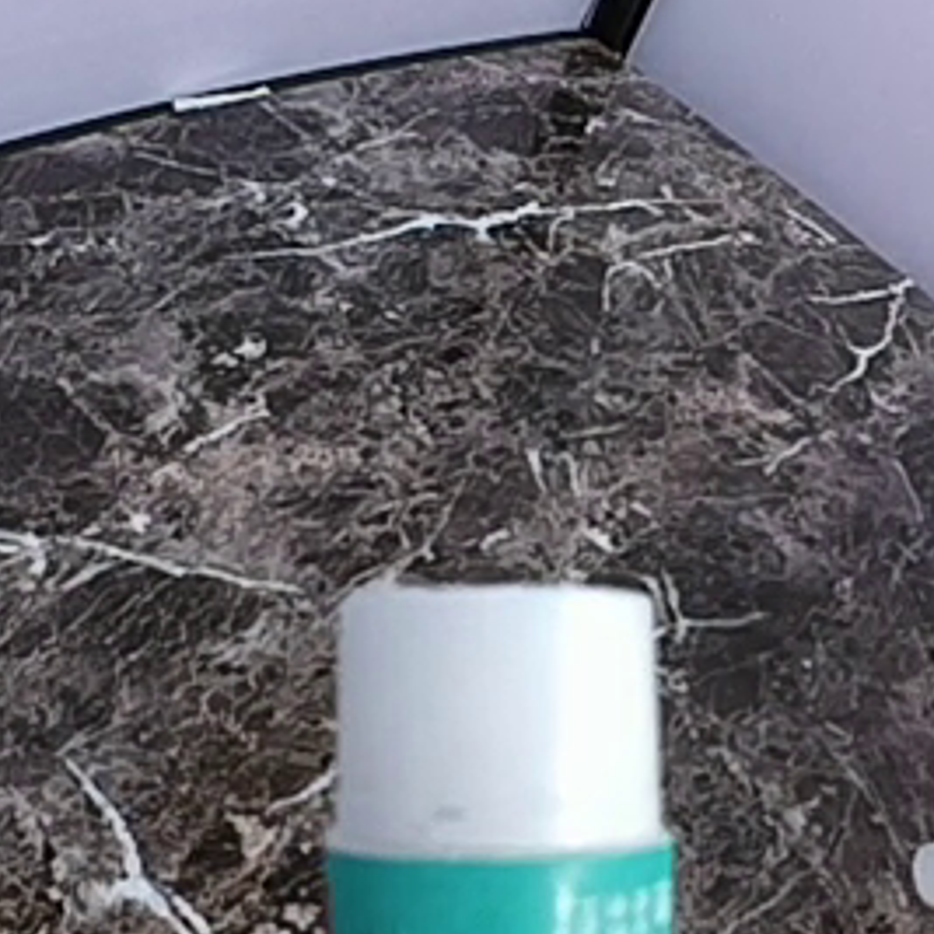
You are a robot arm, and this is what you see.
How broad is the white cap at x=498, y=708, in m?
0.021 metres
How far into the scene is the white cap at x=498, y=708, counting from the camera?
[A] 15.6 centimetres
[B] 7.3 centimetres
B
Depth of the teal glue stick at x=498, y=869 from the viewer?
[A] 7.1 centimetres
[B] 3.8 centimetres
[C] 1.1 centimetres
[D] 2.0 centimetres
A
